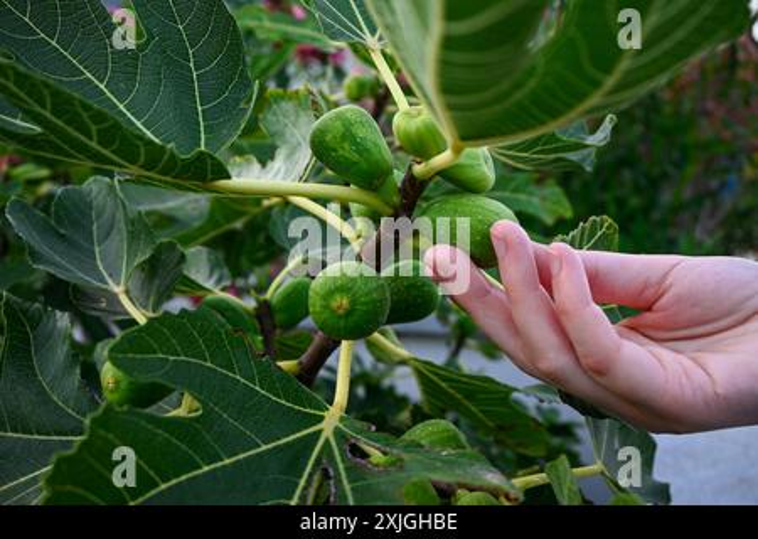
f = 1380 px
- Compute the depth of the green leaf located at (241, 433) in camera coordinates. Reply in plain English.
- Roughly 46.3 cm.
